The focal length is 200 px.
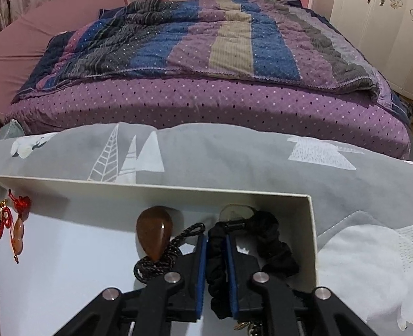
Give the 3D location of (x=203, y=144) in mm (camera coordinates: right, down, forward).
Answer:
(-2, -20, 171)

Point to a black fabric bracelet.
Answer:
(275, 245)

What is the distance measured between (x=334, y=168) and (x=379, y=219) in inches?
2.60

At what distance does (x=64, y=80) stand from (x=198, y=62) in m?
0.684

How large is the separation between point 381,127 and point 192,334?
2.894ft

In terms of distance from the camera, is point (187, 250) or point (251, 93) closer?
point (187, 250)

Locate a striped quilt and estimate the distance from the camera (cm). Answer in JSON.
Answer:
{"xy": [213, 25], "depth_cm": 90.4}

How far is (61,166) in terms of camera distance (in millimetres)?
169

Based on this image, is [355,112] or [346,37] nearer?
[355,112]

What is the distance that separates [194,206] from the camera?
129 millimetres

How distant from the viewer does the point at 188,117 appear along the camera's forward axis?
687 millimetres

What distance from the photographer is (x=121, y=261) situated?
0.121 meters

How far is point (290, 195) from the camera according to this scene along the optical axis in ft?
0.358

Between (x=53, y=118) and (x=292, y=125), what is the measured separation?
40.53 inches

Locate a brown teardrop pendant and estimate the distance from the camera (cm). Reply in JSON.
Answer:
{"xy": [154, 232], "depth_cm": 12.1}

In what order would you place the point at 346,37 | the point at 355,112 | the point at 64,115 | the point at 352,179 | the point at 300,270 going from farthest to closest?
the point at 346,37 → the point at 64,115 → the point at 355,112 → the point at 352,179 → the point at 300,270

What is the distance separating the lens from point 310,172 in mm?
154

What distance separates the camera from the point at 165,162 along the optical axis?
15.9cm

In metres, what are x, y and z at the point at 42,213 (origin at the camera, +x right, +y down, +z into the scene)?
(-0.155, 0.038, 0.141)

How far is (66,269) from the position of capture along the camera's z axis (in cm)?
11.6
